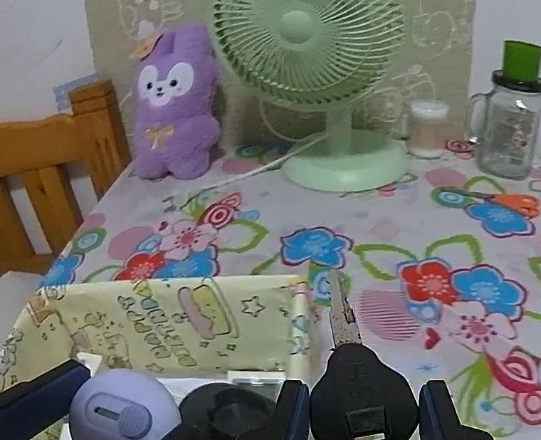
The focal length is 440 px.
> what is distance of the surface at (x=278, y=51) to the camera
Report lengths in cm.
42.6 cm
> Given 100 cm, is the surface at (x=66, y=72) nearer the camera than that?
yes
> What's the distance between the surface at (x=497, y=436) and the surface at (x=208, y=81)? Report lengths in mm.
546 mm
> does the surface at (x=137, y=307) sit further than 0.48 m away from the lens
no
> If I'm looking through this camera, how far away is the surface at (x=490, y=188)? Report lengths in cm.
51.0 cm
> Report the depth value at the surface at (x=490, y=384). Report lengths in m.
0.270 m
